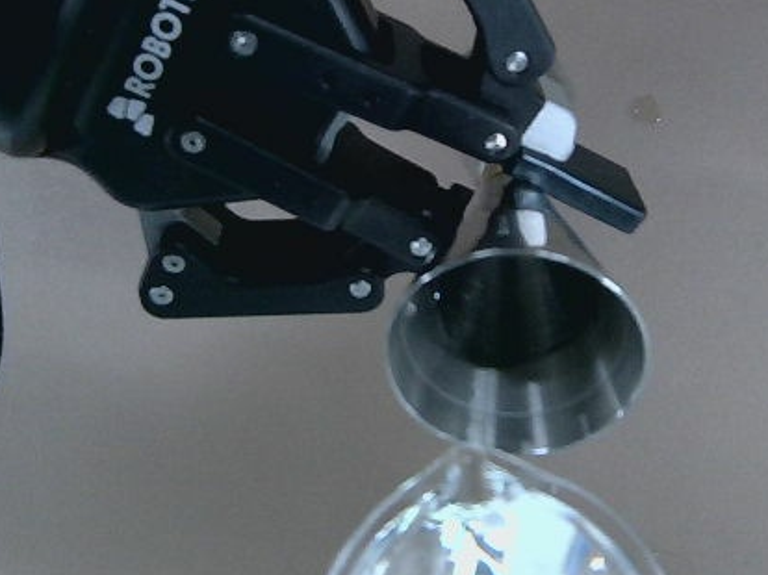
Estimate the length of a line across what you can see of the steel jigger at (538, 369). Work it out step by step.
Real size: about 4.3 cm
Edge pixels: (443, 267), (596, 431)
Apparent size = sqrt((596 - 443)^2 + (431 - 267)^2) = 224 px
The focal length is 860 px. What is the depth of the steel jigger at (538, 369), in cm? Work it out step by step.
Depth = focal length * real size / apparent size = 860 * 4.3 / 224 = 16.5 cm
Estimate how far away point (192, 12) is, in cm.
16.9
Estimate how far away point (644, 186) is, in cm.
38.5
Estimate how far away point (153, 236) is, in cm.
20.4
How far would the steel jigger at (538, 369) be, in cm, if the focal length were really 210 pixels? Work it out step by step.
Depth = focal length * real size / apparent size = 210 * 4.3 / 224 = 4.0 cm
